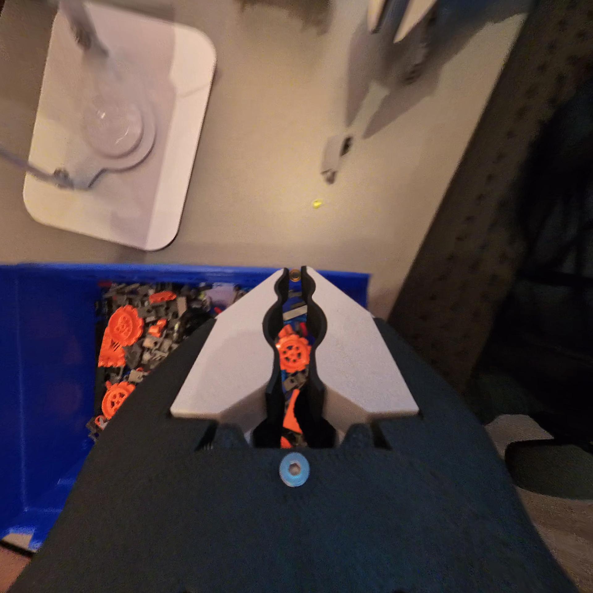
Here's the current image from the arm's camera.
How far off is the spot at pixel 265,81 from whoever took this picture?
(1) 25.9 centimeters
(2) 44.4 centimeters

1

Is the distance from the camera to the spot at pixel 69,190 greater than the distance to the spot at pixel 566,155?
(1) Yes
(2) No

1

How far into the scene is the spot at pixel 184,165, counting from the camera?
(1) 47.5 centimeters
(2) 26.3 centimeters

2

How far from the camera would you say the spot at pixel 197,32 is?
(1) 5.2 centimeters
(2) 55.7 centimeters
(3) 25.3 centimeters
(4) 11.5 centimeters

3

